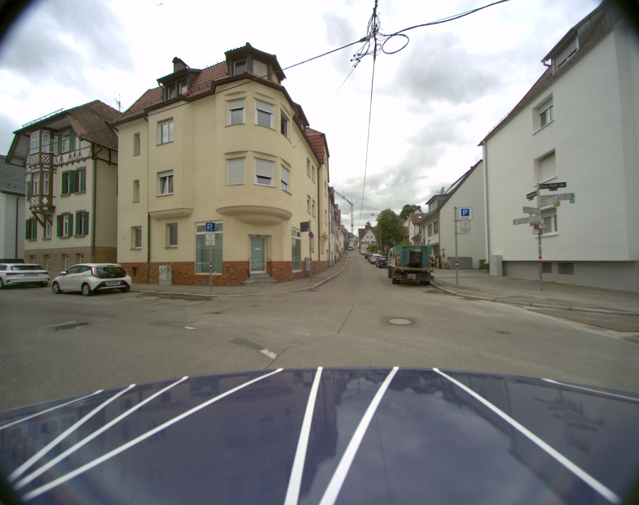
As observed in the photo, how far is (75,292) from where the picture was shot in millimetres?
10073

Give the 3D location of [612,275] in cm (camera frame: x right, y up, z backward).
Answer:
(1114, -77, -857)

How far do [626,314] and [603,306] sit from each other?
1.08 metres

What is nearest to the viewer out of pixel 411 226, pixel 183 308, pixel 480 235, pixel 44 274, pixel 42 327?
pixel 42 327

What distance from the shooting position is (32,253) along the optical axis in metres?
18.5

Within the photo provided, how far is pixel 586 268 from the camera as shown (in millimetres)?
9531

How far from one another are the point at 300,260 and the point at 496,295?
1107 cm

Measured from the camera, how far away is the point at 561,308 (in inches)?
275

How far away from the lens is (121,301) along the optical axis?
9.59 m

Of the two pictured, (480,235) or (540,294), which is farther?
(480,235)

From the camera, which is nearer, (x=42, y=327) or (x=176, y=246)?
(x=42, y=327)

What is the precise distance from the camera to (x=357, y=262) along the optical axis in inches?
1724

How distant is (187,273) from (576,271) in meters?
18.9

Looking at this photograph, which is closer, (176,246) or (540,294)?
(540,294)

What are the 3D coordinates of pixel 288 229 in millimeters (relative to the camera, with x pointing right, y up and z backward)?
(-1975, 1542, -13634)

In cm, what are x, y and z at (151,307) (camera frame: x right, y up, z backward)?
(-615, -190, -815)

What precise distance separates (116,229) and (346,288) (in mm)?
18122

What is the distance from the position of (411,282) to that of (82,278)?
50.5 feet

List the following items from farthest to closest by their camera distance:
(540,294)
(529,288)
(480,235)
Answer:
1. (480,235)
2. (529,288)
3. (540,294)

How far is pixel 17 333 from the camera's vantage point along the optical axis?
5310 mm

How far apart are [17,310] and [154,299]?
3744mm

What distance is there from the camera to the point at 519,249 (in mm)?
12918

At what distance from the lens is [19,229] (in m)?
20.5
